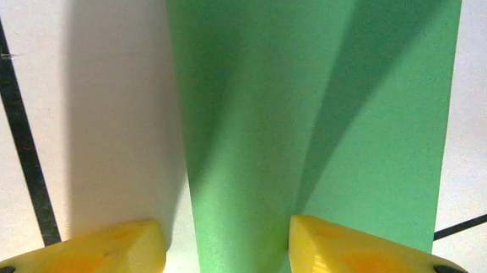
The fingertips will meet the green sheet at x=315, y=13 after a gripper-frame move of 2.4 cm right, 5.6 cm up and 1.8 cm forward.
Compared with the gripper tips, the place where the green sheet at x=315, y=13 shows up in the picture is higher.
